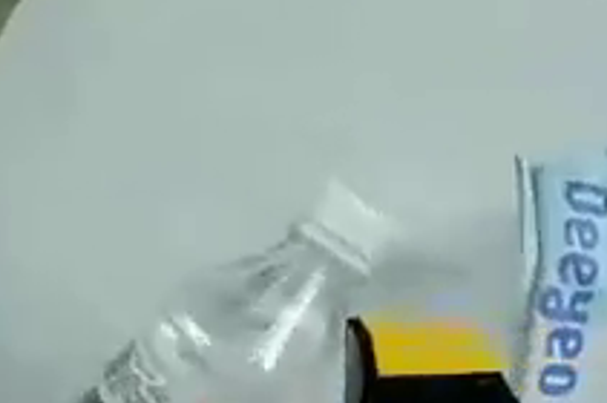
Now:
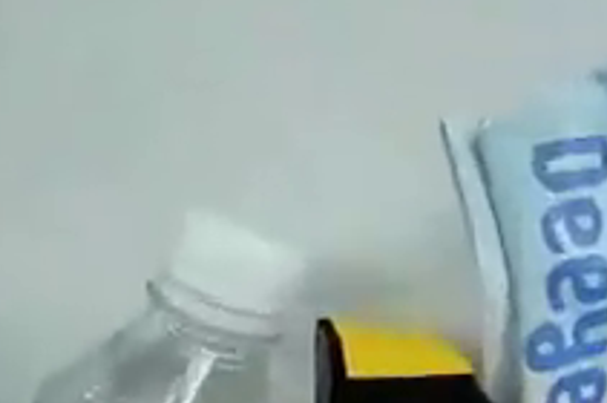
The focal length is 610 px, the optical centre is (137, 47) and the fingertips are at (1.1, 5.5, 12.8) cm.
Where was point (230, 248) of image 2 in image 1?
[350, 209]
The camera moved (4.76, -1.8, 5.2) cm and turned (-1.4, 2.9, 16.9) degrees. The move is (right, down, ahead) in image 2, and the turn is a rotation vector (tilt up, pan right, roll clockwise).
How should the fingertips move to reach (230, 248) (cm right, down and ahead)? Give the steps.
In image 1: (350, 209)
Lens distortion: too large to triangulate
Estimated depth ≈ 12.0 cm
Right of the camera ≈ 1.9 cm
Down from the camera ≈ 4.1 cm
From the fingertips = (right, down, depth) - fingertips = (1.9, 4.1, 12.0) - (1.1, 5.5, 12.8) = (0.8, -1.4, -0.8) cm
Would closing now pinch that exact spot? maybe
